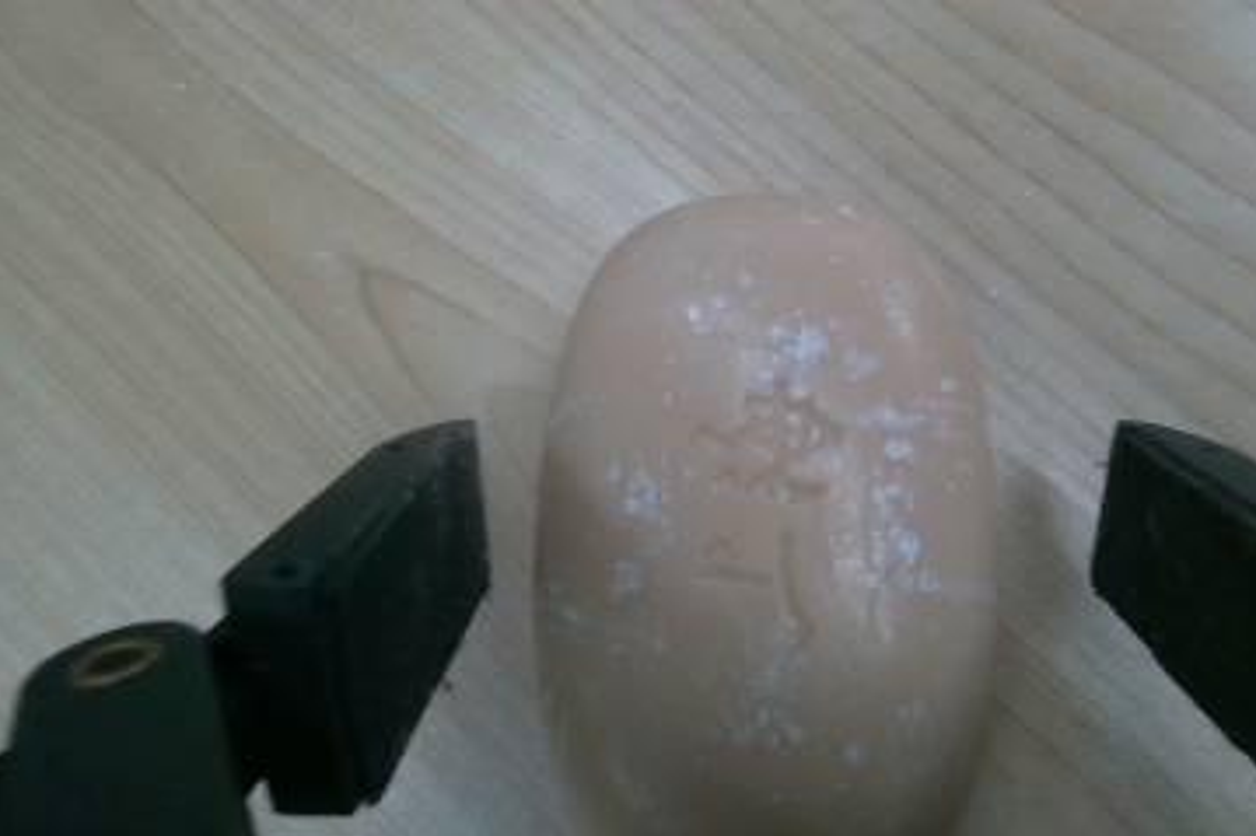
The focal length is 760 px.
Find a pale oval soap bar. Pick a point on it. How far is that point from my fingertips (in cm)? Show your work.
Where the fingertips would meet: at (790, 463), depth ≈ 11.2 cm
Pale oval soap bar: at (764, 533), depth ≈ 8.5 cm
Forward = object depth − fingertip depth = 8.5 − 11.2 = -2.7 cm
Right of the fingertips ≈ -0.5 cm
Down from the fingertips ≈ 0.6 cm
Total distance = √(forward² + right² + down²) = √((-2.7)² + (-0.5)² + 0.6²) = 2.8 cm
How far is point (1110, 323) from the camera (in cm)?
11.6
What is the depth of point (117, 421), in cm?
12.2
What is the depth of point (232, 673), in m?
0.060
